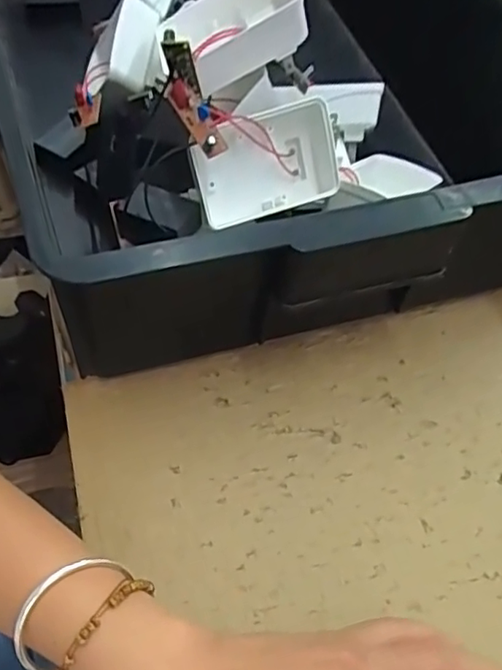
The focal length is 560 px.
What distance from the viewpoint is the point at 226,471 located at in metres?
0.33

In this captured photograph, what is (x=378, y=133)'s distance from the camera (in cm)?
52.1

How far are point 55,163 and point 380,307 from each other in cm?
26.6

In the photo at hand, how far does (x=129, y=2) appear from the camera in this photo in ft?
1.43

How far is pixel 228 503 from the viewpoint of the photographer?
315 millimetres

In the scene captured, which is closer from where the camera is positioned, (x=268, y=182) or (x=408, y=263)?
(x=408, y=263)

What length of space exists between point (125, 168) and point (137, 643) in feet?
1.05

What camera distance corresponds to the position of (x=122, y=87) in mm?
440

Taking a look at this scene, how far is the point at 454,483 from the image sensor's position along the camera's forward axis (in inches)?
13.47

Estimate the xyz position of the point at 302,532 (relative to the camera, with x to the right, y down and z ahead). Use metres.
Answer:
(0.030, 0.115, 0.308)

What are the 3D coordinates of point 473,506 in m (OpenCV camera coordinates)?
(0.132, 0.106, 0.334)

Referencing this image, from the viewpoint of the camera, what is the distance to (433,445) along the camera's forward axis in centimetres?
35.8

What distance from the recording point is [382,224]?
316 mm

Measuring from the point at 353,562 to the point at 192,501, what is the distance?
98mm

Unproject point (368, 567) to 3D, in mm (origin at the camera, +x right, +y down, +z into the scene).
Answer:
(66, 132, 299)

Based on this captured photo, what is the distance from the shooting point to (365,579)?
29.4cm

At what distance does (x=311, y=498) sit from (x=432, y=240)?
149mm

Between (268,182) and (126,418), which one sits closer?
(126,418)

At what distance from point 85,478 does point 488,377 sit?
27.2 centimetres

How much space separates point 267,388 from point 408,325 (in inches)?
4.59
